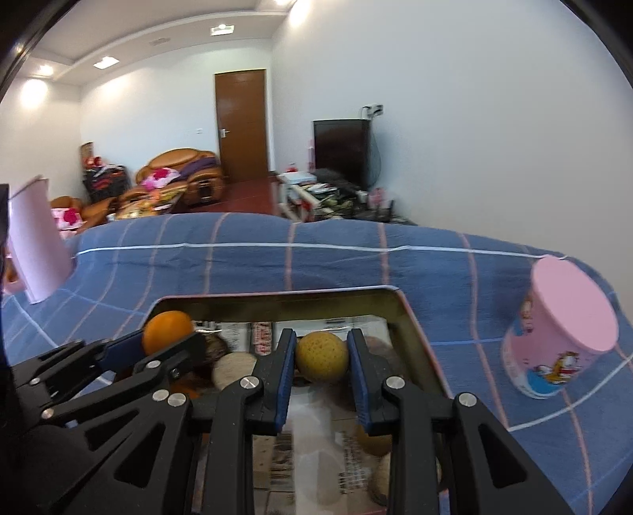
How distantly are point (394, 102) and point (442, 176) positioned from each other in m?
0.56

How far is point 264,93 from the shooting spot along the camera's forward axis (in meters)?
3.30

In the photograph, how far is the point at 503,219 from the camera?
2.416 feet

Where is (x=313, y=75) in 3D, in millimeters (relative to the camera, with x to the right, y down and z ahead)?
(-52, -1965, 1834)

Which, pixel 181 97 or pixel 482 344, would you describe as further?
pixel 181 97

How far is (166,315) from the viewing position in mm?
132

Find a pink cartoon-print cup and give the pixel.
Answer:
(562, 329)

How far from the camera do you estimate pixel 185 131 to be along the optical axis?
3.08 metres

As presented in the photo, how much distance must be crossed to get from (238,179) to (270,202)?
149.8 cm

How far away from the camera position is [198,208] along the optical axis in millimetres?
2808

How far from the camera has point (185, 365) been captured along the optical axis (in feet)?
0.35

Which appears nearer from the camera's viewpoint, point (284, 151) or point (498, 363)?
point (498, 363)

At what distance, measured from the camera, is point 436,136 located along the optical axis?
92.7 cm

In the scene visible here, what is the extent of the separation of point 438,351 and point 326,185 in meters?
1.69

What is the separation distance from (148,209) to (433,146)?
202.1 cm

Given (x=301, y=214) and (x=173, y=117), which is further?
(x=173, y=117)

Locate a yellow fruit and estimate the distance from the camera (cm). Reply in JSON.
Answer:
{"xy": [323, 357], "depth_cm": 10.2}

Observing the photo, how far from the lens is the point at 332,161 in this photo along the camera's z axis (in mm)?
1665

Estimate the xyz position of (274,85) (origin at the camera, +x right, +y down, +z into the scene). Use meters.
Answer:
(-0.717, -3.028, 3.025)
